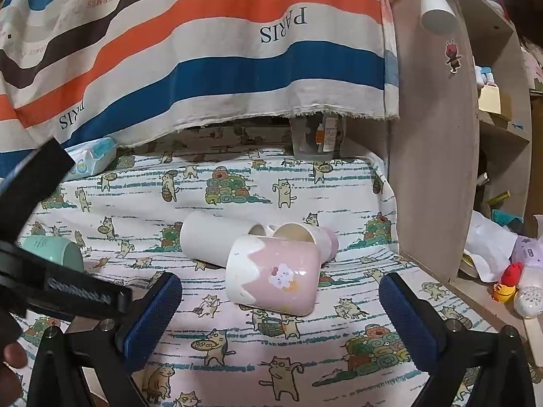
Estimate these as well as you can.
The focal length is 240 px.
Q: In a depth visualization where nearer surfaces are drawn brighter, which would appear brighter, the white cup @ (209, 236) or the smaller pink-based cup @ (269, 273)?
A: the smaller pink-based cup
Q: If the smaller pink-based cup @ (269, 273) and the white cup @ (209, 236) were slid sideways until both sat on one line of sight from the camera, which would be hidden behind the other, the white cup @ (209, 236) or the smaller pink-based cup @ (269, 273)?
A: the white cup
